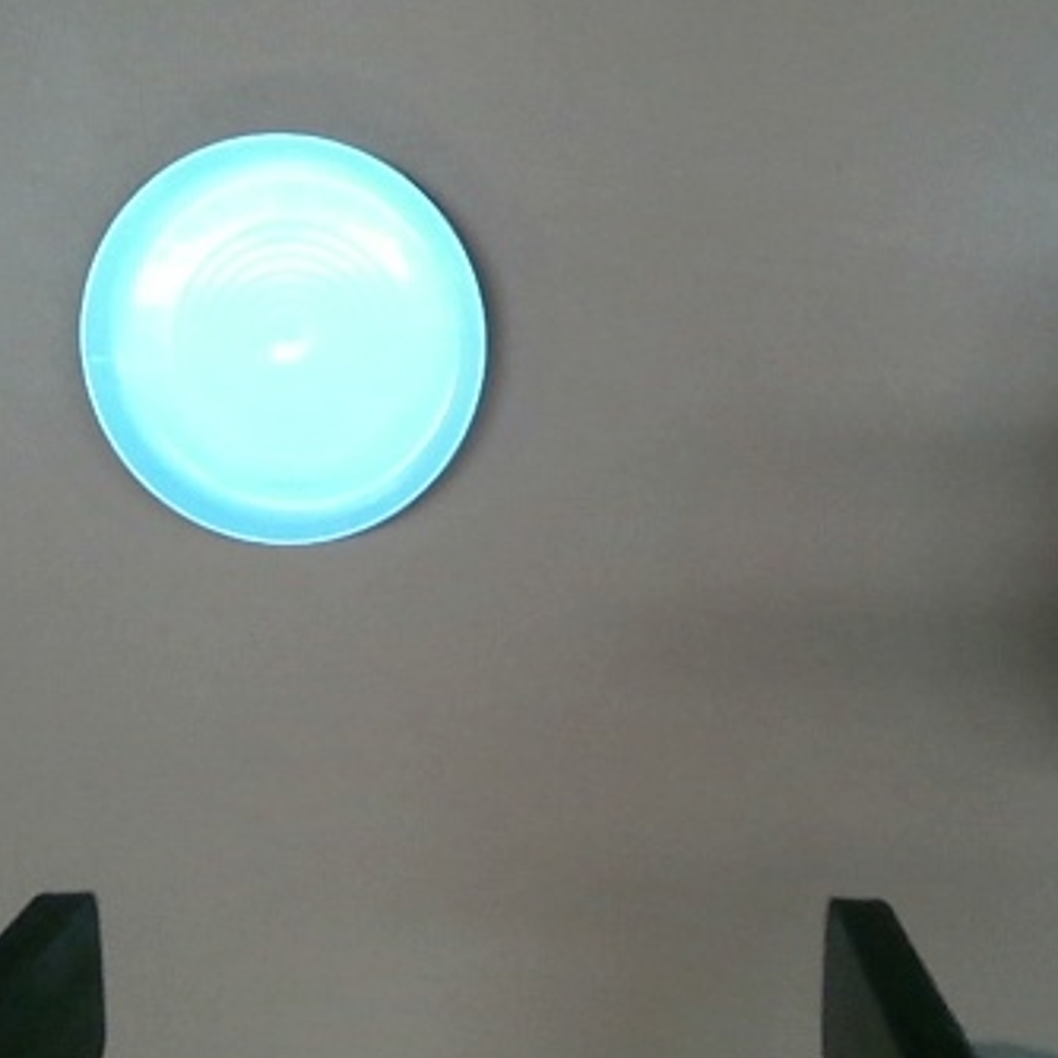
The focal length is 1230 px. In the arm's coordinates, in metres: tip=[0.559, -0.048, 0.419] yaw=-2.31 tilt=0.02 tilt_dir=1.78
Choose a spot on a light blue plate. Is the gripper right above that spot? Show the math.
Light blue plate: pixel (280, 318)
Going straight down, the gripper lands at: (530, 539)
Gap right in the picture ≈ -0.113 m
Gap up in the picture ≈ 0.106 m
Picture right, in the arm's axes = (cos(yaw), sin(yaw)) = (cos(-2.31), sin(-2.31)) = (-0.674, -0.739)
Picture up, in the arm's axes = (-sin(yaw), cos(yaw)) = (0.739, -0.674)
Move = gap right × picture right + gap up × picture up = -0.113 × (-0.674, -0.739) + 0.106 × (0.739, -0.674) = (0.154, 0.012) m
Target = tip + move = (0.559, -0.048) + (0.154, 0.012) = (0.713, -0.036) m
Length of the move = √(0.154² + 0.012²) = 0.154 m
Lined up (within 0.02 m)? 0.154 ≥ 0.02, so no
